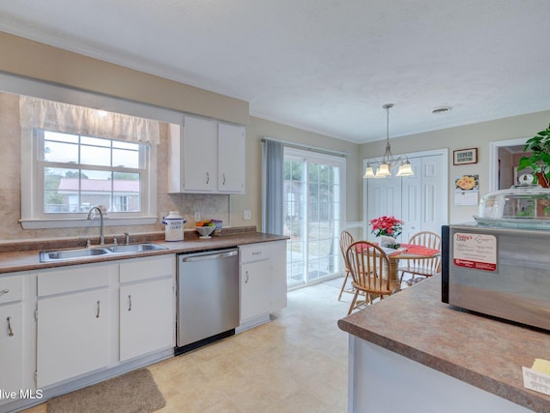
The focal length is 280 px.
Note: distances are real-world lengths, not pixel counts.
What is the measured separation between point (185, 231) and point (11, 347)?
1.61 meters

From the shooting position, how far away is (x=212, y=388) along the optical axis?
6.53 feet

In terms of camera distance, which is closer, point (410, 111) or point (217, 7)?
point (217, 7)

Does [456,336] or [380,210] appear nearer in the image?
[456,336]

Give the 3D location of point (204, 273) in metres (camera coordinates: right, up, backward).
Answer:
(-0.64, -0.60, -2.48)

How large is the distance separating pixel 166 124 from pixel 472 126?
408 centimetres

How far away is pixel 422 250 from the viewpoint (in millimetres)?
3253

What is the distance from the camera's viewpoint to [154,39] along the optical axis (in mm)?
2042

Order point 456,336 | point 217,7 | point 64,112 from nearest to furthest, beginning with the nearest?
point 456,336
point 217,7
point 64,112

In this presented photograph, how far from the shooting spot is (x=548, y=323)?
81cm

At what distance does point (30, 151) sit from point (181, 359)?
6.93ft

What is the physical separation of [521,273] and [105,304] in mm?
2321

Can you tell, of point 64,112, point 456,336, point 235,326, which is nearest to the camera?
point 456,336

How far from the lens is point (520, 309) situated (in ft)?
2.81

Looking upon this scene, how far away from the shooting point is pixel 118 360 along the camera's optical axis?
80.6 inches

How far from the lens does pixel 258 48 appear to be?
2.20 meters

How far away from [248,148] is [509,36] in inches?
102

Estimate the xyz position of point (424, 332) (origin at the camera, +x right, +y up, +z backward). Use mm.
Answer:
(440, -371, -839)

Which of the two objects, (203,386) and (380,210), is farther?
(380,210)

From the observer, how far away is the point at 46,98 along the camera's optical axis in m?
2.03

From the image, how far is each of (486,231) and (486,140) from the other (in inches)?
152

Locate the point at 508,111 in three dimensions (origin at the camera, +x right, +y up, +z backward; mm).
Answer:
(2945, 1197, -3638)

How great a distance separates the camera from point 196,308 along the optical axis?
2438mm
